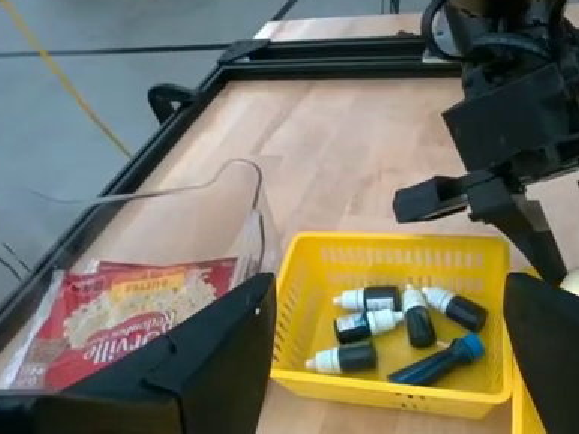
sideways and up-down end effector shift to the blue marker located at (438,362): Right by 0.050 metres, down by 0.147 metres.
forward fingertip travel left to the blue marker located at (438,362): 0.163 metres.
